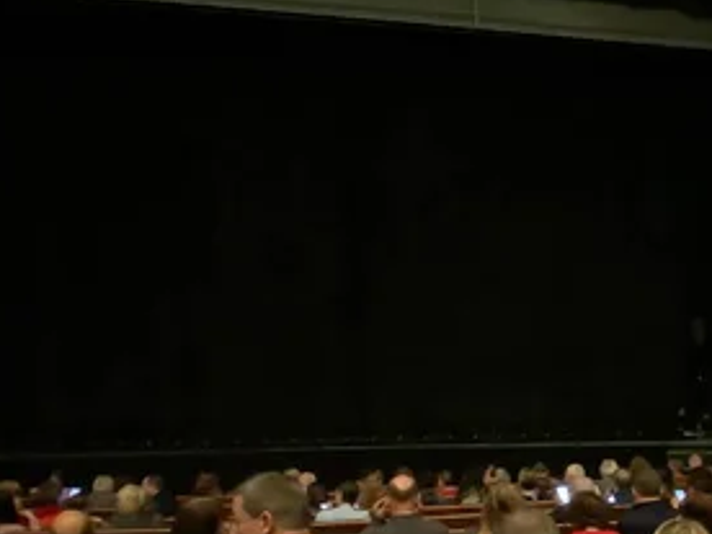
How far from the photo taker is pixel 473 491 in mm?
7862

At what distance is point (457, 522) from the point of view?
21.2 feet

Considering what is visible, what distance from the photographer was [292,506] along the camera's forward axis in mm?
3085

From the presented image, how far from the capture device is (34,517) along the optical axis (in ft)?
23.1

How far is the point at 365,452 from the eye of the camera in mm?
11291

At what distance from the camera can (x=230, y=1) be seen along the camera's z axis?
425 inches
